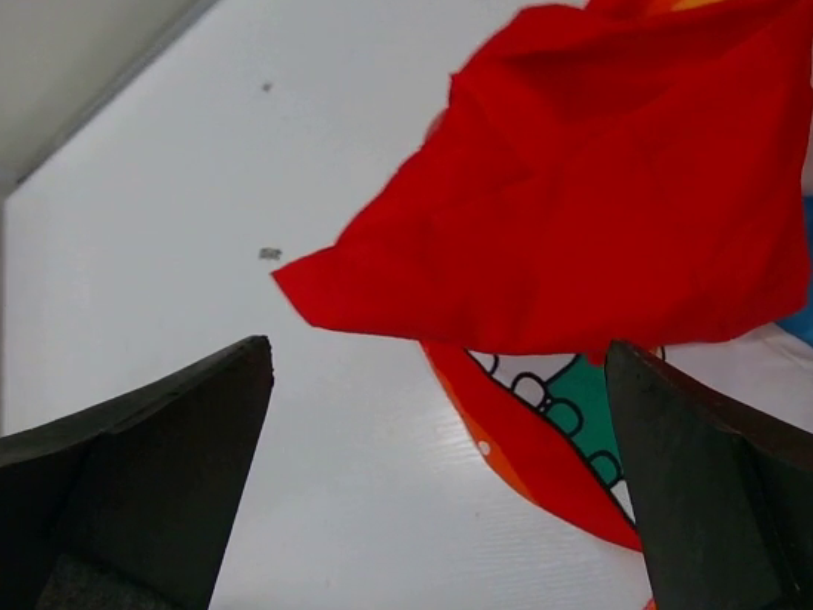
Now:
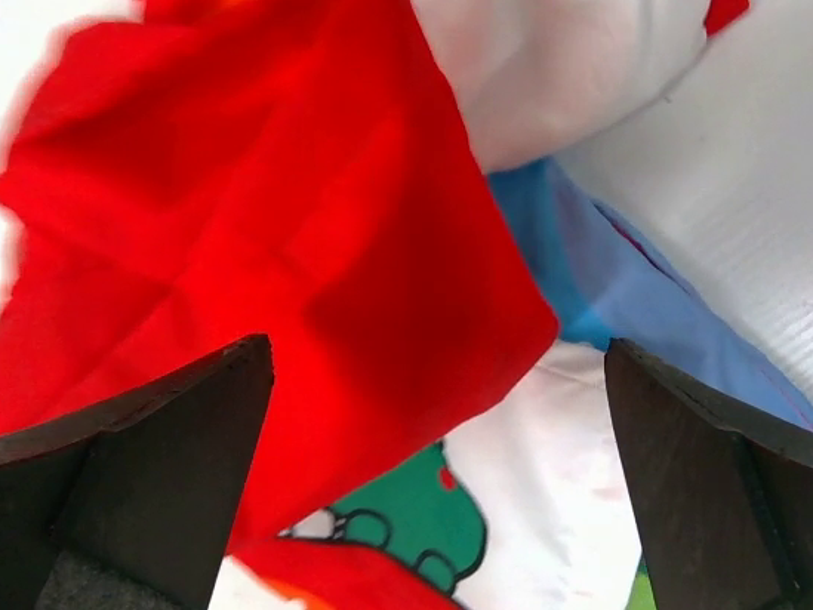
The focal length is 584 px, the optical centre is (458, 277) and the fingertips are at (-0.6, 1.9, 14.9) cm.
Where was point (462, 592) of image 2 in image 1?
[618, 490]
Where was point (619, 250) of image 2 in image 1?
out of view
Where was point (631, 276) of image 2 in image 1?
out of view
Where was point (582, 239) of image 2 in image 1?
out of view
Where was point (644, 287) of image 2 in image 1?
out of view
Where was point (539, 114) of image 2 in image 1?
out of view
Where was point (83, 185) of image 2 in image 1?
[520, 91]
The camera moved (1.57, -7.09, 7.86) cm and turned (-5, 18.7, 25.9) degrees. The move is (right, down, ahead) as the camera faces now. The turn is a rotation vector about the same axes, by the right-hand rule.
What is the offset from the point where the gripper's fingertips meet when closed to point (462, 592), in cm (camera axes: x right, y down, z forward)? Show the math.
In image 1: (618, 490)
Lens distortion: small
Corrected for the turn = (618, 490) rotated by (5, -18.7, -25.9) degrees = (488, 382)
Parallax in y = 382 - 592 = -210 px
Pixels from centre = 382 - 277 = 105 px
Depth = (focal length * move down - pixels from centre * move ahead) / parallax = (584 * (-7.09) - 105 * 7.86) / (-210) = (-4140.56 - 825.3) / (-210) = -4965.86 / (-210) = 23.6 cm
Right of the camera ~ 0.2 cm
Down from the camera ~ 12.9 cm
Offset = (right, down, depth) - fingertips = (0.2, 12.9, 23.6) - (-0.6, 1.9, 14.9) = (0.8, 11.0, 8.7) cm
Between the fingers? no
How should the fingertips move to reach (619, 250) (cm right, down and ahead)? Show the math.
In image 1: out of view, so can't triangulate
Estimated depth ~ 21.9 cm
Right of the camera = (x - centre x) * depth / focal length = (619 - 458) * 21.9 / 584 = 6.0 cm
Down from the camera = (y - centre y) * depth / focal length = (250 - 277) * 21.9 / 584 = -1.0 cm
Offset = (right, down, depth) - fingertips = (6.0, -1.0, 21.9) - (-0.6, 1.9, 14.9) = (6.6, -2.9, 7.0) cm
Between the fingers? no
